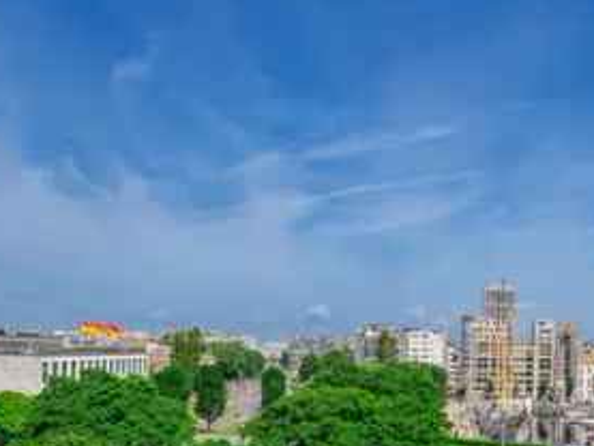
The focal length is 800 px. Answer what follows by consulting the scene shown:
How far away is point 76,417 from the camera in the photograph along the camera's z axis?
261 ft

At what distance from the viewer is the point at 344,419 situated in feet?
218

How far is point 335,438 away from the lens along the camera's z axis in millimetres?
60855

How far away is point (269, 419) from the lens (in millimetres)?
66856
